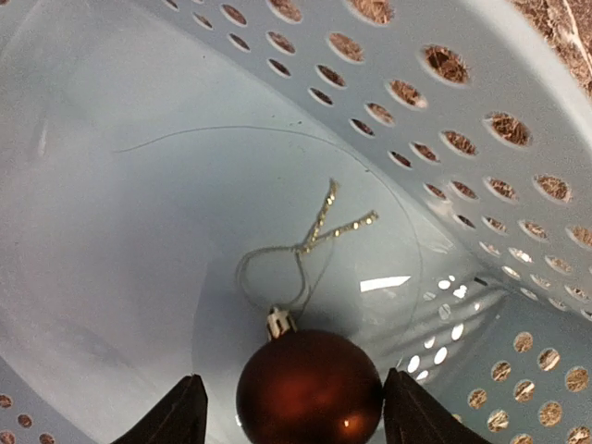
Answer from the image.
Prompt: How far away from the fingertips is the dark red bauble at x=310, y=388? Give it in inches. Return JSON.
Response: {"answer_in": 0.5}

